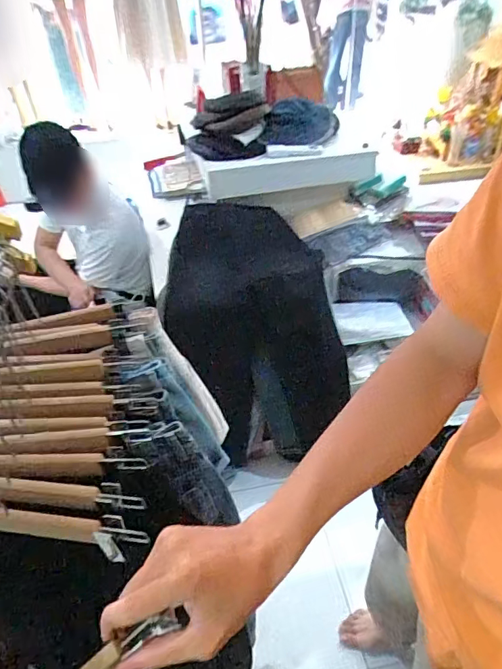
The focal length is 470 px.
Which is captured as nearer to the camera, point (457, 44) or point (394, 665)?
point (394, 665)

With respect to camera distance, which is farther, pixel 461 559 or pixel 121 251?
pixel 121 251

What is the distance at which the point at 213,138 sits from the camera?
1391 mm

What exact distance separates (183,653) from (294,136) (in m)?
1.392

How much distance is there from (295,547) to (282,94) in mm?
1438

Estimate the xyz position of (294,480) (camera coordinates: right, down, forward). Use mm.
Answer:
(39, 129, 407)

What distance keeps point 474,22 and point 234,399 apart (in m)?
2.009

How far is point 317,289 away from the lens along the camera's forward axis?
1525 mm

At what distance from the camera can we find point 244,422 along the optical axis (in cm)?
161.4

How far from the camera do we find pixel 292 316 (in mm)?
1556

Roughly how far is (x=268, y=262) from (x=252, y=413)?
20.48 inches

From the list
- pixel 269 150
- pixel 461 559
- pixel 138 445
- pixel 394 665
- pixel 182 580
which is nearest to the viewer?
pixel 182 580

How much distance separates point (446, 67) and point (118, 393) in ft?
7.899

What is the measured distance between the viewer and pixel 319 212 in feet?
5.038

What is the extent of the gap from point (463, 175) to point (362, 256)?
146.2 centimetres

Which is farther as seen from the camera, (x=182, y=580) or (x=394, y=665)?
(x=394, y=665)

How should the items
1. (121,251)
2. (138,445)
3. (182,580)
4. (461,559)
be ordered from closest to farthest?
(182,580), (461,559), (138,445), (121,251)

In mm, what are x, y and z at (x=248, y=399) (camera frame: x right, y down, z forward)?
(-9, 225, 1610)

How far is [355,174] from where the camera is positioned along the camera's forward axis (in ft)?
5.058

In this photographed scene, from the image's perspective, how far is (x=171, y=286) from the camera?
1.456m

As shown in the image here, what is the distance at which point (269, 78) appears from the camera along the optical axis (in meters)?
1.441

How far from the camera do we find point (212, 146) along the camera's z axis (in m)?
1.407

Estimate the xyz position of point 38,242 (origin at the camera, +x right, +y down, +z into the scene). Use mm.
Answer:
(-749, -323, 1678)
